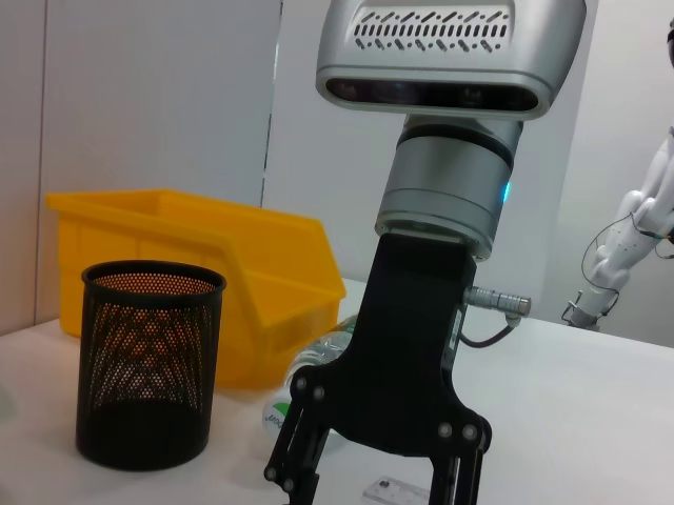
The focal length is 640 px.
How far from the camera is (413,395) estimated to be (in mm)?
227

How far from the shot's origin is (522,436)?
47.3 centimetres

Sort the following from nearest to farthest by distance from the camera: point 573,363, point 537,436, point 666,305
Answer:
point 537,436 < point 573,363 < point 666,305

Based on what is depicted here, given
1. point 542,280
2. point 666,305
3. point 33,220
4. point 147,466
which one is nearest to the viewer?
point 147,466

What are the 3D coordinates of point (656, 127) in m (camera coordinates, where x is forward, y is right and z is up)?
(2.329, 1.173, 0.459)

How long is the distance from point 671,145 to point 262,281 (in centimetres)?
181.2

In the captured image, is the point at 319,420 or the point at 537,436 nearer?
the point at 319,420

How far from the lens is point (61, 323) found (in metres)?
0.56

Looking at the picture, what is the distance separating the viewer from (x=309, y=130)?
0.88 m

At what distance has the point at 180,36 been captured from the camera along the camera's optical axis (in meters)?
0.68

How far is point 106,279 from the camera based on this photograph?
0.40m

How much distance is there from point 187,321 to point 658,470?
0.34m

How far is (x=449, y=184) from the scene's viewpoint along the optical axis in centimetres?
22.9

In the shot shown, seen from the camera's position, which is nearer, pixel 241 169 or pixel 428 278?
pixel 428 278

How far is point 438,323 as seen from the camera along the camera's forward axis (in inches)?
9.04

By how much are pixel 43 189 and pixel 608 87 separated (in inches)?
89.51

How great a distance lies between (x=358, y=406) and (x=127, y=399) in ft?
0.57

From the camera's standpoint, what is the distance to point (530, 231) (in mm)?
817

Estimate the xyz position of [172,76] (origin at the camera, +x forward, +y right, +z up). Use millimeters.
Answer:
(680, -166, 189)

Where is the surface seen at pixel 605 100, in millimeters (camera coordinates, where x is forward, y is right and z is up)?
(2373, 1007, 569)

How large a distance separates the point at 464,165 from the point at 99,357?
23.2cm

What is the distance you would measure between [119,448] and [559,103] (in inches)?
25.44

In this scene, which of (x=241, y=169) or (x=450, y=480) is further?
(x=241, y=169)
